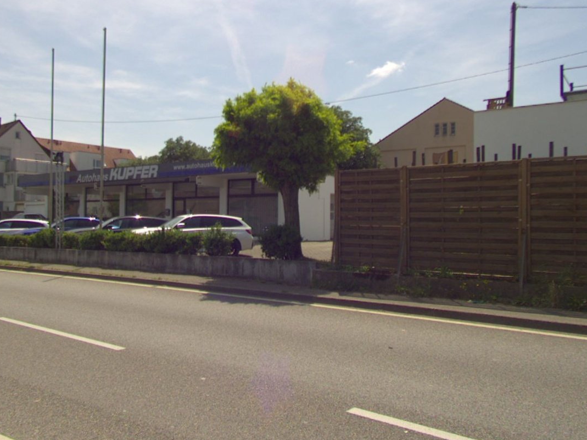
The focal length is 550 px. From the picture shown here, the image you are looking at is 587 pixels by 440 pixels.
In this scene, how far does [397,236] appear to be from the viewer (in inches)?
393

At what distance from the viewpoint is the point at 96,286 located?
11.6m

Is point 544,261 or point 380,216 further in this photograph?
point 380,216

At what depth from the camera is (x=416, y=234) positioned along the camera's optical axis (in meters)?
9.76

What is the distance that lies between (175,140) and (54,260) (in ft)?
159

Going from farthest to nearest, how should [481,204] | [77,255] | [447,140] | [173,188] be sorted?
[447,140], [173,188], [77,255], [481,204]

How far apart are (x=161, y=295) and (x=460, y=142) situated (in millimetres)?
49829

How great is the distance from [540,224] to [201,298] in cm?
562

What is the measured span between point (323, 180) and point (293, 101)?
88.9 inches

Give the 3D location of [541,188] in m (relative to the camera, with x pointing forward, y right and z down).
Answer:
(8.70, 3.63, -0.47)

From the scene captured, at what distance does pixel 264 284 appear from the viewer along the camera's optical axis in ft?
36.6

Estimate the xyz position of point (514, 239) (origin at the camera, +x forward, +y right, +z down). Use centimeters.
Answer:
(896, 335, 28)

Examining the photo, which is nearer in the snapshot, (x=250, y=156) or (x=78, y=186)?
(x=250, y=156)

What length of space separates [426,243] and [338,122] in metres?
3.81

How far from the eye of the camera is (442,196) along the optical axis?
9504 millimetres

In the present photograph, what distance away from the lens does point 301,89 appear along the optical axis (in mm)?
12471

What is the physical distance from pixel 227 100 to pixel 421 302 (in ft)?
19.7

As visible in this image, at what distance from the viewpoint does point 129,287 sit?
37.9 feet

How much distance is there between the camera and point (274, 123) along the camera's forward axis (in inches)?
442

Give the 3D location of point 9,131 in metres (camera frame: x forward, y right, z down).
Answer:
(52.55, -28.94, -8.78)

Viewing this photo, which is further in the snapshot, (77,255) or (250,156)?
(77,255)

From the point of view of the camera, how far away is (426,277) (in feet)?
30.8

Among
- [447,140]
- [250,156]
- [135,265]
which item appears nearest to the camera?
[250,156]
